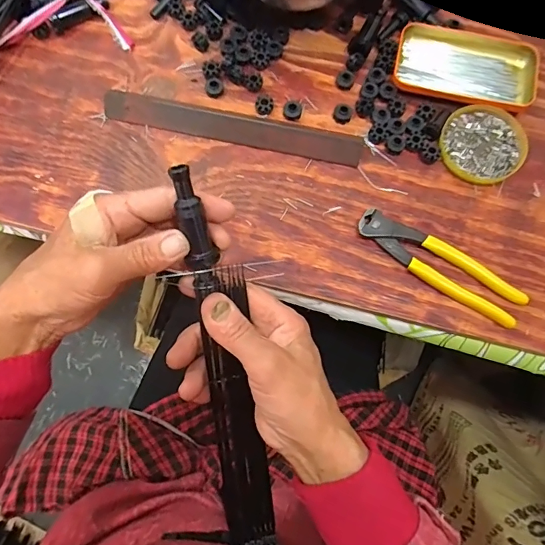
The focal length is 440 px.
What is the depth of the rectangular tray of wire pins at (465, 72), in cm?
46.0
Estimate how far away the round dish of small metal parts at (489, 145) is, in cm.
44.2
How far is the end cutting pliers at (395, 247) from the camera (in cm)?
40.8
